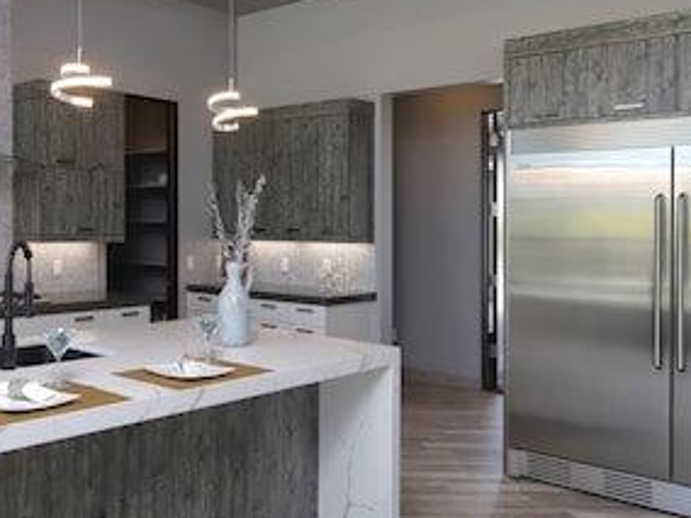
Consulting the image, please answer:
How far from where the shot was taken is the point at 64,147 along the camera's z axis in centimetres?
552

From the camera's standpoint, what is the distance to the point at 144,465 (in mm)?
2784

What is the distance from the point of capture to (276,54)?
289 inches

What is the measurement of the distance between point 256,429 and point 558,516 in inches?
71.8

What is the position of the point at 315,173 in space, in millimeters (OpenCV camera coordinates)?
(-268, -675, 6711)

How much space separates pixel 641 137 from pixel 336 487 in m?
2.36

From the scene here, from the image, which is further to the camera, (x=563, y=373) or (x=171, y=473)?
(x=563, y=373)

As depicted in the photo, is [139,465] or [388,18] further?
[388,18]

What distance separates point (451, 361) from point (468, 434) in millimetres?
1900

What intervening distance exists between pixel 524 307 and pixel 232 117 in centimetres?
195

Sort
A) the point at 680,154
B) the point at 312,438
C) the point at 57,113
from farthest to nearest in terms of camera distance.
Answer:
the point at 57,113, the point at 680,154, the point at 312,438

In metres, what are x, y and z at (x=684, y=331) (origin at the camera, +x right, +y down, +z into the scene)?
(1.61, 0.36, 4.36)

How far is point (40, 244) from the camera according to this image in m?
5.67

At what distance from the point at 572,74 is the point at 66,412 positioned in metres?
3.50

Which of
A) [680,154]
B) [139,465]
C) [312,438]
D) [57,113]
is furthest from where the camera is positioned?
[57,113]

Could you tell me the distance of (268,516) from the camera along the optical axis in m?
3.32

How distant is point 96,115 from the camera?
5.70 meters

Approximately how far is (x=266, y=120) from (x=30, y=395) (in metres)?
5.05

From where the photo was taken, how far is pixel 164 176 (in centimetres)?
711

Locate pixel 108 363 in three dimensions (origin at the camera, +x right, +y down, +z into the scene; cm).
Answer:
(-84, 37, 282)

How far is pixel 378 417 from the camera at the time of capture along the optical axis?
340cm

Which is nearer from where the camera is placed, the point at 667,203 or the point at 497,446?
the point at 667,203

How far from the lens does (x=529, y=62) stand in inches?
191
